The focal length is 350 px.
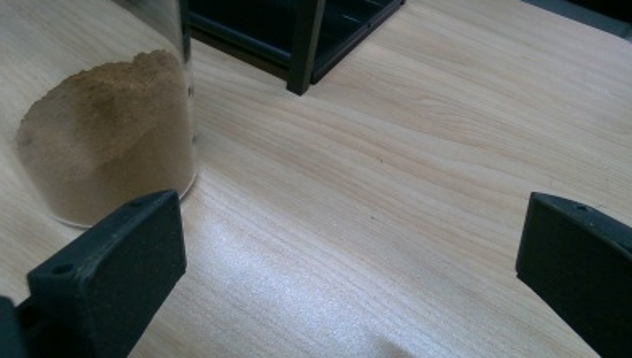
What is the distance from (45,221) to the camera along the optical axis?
0.237 feet

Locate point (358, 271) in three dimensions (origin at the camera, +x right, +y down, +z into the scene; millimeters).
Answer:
(10, 21, 79)

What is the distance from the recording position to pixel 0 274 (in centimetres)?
6.4

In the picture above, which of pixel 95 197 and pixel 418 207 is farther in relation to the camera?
pixel 418 207

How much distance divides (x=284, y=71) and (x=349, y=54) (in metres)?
0.04

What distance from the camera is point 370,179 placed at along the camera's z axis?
0.10m

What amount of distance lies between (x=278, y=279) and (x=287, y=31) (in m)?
0.10

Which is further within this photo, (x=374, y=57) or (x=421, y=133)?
(x=374, y=57)

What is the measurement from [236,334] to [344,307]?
0.072ft

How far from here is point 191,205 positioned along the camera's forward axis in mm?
81

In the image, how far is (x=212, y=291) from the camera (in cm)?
6.9

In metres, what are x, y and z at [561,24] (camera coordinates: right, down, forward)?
(0.179, -0.112, 0.251)

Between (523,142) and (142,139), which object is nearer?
(142,139)

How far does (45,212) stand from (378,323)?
72mm

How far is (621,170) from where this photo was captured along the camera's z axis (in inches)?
5.16

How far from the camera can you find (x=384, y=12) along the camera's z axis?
17.4cm

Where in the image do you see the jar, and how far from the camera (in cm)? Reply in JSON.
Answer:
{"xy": [110, 136], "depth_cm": 5.7}

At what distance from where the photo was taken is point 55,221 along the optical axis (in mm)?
73
